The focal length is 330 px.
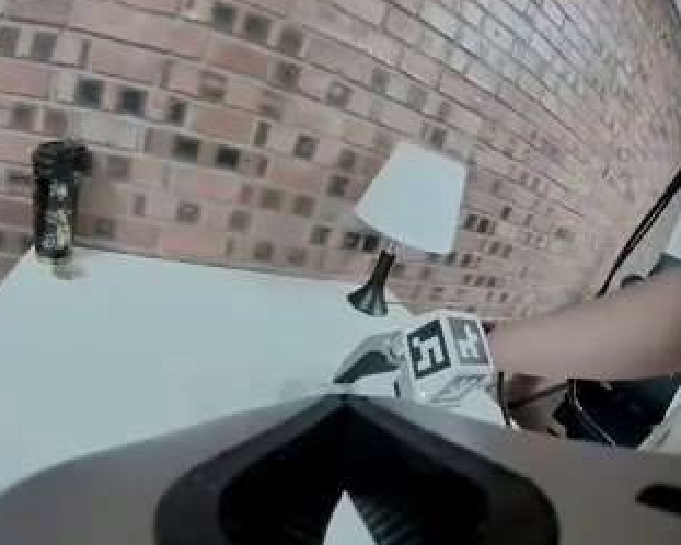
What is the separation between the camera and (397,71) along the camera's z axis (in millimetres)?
619

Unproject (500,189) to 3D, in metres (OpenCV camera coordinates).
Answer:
(0.479, -0.244, 0.910)

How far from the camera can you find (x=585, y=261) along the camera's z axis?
4.612 ft

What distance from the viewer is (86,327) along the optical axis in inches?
15.40

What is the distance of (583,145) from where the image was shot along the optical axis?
3.257 feet

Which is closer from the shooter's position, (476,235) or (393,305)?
(393,305)

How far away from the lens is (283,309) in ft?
2.054

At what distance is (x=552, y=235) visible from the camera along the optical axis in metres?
1.155

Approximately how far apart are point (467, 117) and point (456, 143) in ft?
0.237

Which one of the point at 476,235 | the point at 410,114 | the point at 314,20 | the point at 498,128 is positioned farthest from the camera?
the point at 476,235

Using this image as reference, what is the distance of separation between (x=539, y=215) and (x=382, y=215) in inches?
30.52

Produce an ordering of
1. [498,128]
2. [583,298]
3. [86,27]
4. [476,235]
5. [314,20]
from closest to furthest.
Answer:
[86,27], [314,20], [498,128], [476,235], [583,298]

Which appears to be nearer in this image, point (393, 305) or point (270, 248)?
point (270, 248)

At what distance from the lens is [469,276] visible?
104.0cm

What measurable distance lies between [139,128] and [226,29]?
0.230 metres

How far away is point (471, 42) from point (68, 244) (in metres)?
0.940

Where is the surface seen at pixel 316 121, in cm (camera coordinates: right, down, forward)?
(-4.8, -29.8, 61.0)

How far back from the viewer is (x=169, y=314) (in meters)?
0.490

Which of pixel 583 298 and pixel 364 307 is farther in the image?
pixel 583 298

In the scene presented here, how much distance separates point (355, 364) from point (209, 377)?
0.193 metres

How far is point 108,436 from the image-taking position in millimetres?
282

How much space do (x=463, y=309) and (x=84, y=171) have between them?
1125 mm

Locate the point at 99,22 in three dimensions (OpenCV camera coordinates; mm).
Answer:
(-395, -398, 377)
